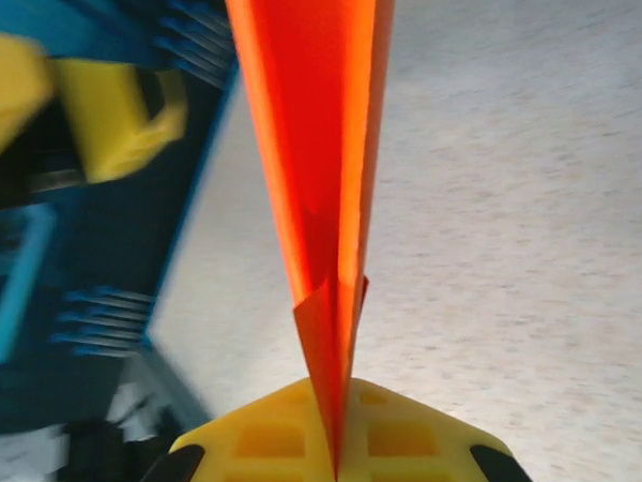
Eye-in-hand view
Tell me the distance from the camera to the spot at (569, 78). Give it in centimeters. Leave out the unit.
28.4
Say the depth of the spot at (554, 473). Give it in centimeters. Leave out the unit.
22.7
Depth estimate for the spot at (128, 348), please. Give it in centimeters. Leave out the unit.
78.8
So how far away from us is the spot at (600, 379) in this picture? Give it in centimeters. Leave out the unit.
22.3
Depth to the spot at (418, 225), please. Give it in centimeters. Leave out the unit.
35.1
